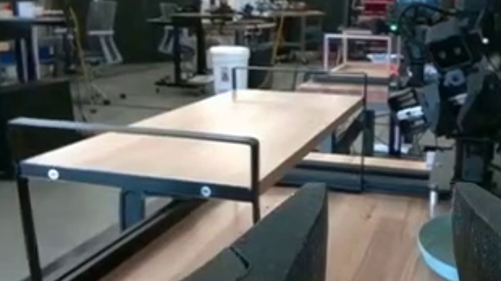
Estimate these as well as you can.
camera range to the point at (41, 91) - 376 cm.
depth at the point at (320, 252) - 9 cm.
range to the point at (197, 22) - 536 cm.
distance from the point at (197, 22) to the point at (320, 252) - 543 cm.
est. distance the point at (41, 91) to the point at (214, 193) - 364 cm.
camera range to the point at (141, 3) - 549 cm.
